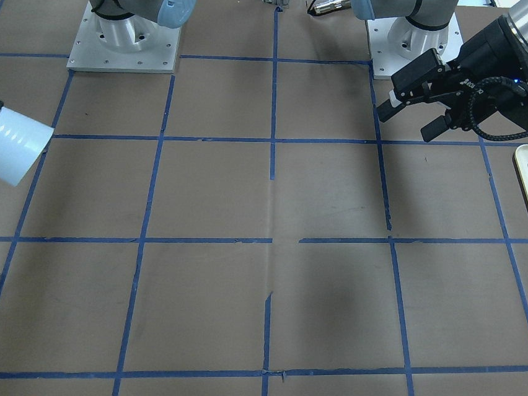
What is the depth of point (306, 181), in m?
0.921
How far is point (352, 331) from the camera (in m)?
0.772
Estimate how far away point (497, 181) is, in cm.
94.2
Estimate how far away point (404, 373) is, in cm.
74.2
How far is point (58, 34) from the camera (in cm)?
109.8
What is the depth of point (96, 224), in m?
0.854
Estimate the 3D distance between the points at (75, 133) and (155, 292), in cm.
41.5
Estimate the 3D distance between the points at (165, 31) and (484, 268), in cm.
93.1
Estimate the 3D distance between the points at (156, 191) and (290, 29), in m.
0.562
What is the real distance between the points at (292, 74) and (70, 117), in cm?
52.4
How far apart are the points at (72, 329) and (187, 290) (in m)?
0.201
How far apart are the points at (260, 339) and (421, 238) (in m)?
0.368
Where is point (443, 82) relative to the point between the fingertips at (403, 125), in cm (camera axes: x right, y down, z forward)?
2.7, -3.9, -7.8
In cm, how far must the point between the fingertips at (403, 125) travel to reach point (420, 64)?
10.7
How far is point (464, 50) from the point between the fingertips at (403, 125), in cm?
12.7
